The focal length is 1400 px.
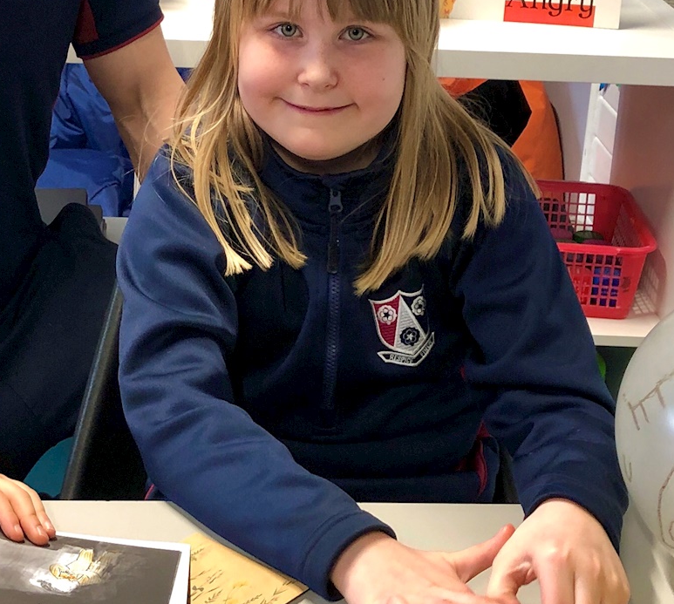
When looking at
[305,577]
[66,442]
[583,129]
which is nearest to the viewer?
[305,577]

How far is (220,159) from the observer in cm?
129

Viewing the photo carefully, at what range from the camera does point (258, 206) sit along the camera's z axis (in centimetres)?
129

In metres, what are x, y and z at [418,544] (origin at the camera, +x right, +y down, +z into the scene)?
(0.06, 0.19, 1.11)

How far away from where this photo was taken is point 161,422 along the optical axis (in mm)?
1165

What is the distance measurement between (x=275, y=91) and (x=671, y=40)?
106 centimetres

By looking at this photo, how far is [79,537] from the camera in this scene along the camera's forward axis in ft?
3.43

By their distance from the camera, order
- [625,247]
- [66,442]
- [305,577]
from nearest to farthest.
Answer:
1. [305,577]
2. [66,442]
3. [625,247]

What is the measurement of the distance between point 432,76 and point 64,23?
631 millimetres

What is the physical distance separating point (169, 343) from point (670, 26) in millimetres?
1279

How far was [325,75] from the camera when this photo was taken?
47.8 inches

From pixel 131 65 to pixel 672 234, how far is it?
87 cm

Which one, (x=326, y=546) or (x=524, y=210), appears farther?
(x=524, y=210)

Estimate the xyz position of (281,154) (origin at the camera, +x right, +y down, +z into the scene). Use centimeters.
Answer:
(-5, -14, 132)

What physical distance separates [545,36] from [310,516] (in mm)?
1249

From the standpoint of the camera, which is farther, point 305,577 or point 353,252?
point 353,252

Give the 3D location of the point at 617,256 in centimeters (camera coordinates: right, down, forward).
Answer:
(43, -7, 220)

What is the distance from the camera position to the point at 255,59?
124cm

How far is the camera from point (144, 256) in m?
1.27

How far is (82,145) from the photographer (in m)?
2.92

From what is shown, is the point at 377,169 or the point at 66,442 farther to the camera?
the point at 66,442

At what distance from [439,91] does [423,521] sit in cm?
44

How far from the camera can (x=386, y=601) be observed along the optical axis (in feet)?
3.26
